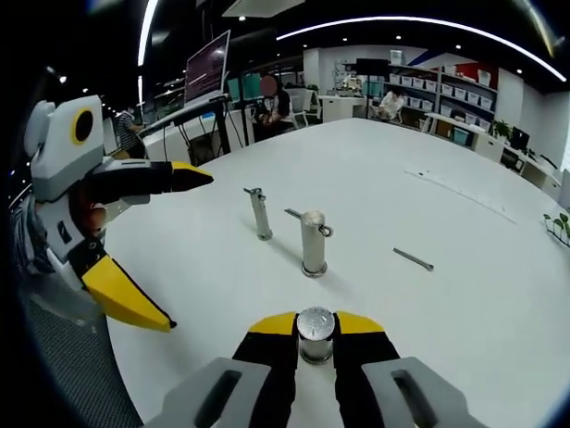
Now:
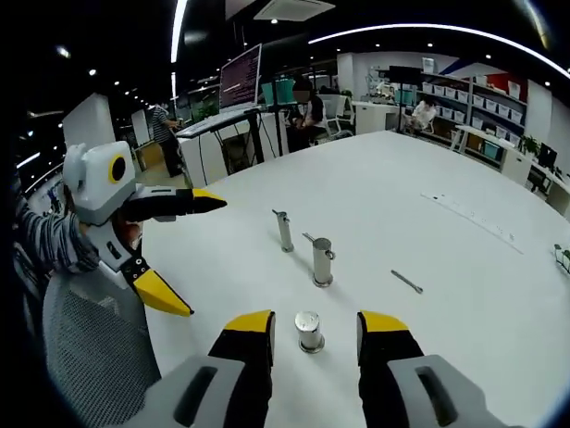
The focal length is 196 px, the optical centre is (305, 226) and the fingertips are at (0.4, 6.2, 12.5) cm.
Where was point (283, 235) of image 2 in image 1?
[259, 220]
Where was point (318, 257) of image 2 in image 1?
[309, 238]
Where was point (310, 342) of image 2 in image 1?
[317, 351]
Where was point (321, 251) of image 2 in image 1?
[313, 227]
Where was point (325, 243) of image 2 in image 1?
[316, 216]
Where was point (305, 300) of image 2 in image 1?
[296, 295]
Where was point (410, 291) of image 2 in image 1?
[418, 269]
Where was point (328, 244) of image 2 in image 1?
[321, 217]
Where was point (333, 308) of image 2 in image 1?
[331, 301]
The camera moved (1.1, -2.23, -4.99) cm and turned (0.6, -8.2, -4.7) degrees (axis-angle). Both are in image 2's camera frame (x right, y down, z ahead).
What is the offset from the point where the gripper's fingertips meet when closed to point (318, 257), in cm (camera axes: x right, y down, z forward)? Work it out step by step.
Same point in image 1: (309, 238)
Lens distortion: small
With the camera's turn undone = (309, 238) rotated by (-0.6, 8.2, 4.7) degrees = (336, 242)
Parallax in x = 336 - 318 = 18 px
Pixels from centre = 336 - 305 = 31 px
Depth = (focal length * move right - pixels from centre * move ahead) / parallax = (196 * 1.1 - 31 * (-4.99)) / 18 = (215.6 - (-154.69)) / 18 = 370.29 / 18 = 20.6 cm
Right of the camera = (x - centre x) * depth / focal length = (318 - 305) * 20.6 / 196 = 1.4 cm
Down from the camera = (y - centre y) * depth / focal length = (257 - 226) * 20.6 / 196 = 3.3 cm
From the fingertips = (right, down, depth) - fingertips = (1.4, 3.3, 20.6) - (0.4, 6.2, 12.5) = (1.0, -2.9, 8.1) cm
If I closed now, would that point be between the fingertips? no
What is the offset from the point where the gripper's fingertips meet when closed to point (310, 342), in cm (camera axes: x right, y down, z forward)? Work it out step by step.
Same point in image 1: (317, 351)
Lens distortion: significant, but it mostly cancels in the depth
With the camera's turn undone = (317, 351) rotated by (-0.6, 8.2, 4.7) degrees = (335, 358)
Parallax in x = 335 - 310 = 25 px
Pixels from centre = 335 - 305 = 30 px
Depth = (focal length * move right - pixels from centre * move ahead) / parallax = (196 * 1.1 - 30 * (-4.99)) / 25 = (215.6 - (-149.7)) / 25 = 365.3 / 25 = 14.6 cm
Right of the camera ≈ 0.4 cm
Down from the camera ≈ 9.9 cm
From the fingertips = (right, down, depth) - fingertips = (0.4, 9.9, 14.6) - (0.4, 6.2, 12.5) = (0.0, 3.7, 2.1) cm
If I closed now, would that point be between the fingertips? no
